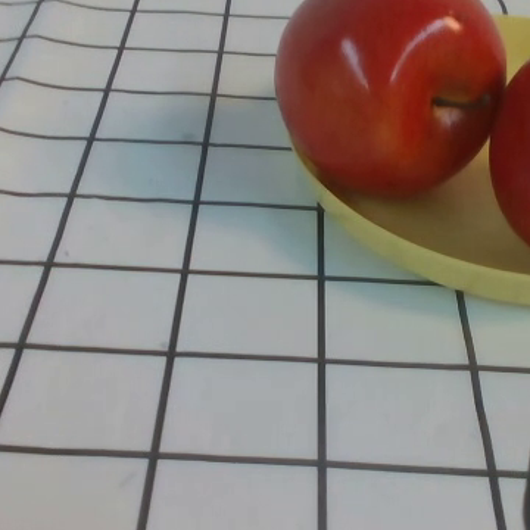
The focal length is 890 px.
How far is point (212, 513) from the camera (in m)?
0.247
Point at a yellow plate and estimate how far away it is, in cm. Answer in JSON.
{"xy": [449, 236], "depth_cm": 33.4}
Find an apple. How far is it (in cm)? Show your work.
Location: (390, 66)
Opposite edges: (278, 45), (495, 109)
Apparent size = √((495 - 278)² + (109 - 45)²) = 226 px
Real size ≈ 8.0 cm
Depth = focal length · real size / apparent size = 890 · 8.0 / 226 = 31.5 cm
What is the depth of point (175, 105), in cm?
40.5
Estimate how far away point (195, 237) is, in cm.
33.6
